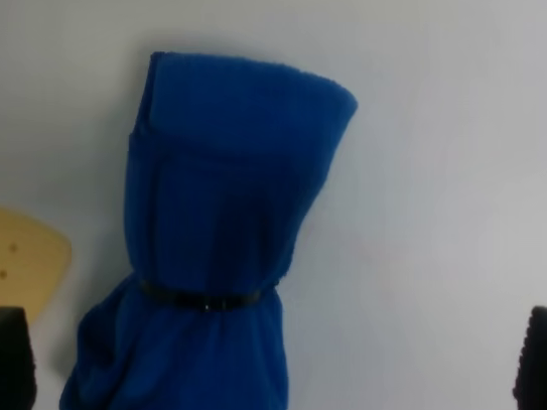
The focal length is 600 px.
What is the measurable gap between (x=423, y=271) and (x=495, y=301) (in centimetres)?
3.1

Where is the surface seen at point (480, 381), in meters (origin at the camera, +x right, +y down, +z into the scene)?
(0.083, 0.071, 0.249)

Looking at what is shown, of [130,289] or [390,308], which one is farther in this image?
[390,308]

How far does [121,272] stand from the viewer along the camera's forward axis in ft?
0.783

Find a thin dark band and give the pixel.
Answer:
(200, 301)

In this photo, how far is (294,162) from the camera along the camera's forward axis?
183mm

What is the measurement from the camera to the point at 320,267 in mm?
241

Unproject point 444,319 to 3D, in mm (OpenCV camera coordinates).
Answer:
(68, 46, 245)

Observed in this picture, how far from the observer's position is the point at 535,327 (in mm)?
117

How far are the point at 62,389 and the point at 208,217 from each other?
0.097 meters

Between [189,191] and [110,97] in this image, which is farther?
[110,97]

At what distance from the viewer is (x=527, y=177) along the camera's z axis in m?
0.238

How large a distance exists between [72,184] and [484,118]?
16.0 cm

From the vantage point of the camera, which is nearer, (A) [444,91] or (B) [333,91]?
(B) [333,91]

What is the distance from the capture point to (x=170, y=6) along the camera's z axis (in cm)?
22.6

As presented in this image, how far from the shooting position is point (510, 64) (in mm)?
232

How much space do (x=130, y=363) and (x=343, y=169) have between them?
0.105 m

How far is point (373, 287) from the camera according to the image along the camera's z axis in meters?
0.242
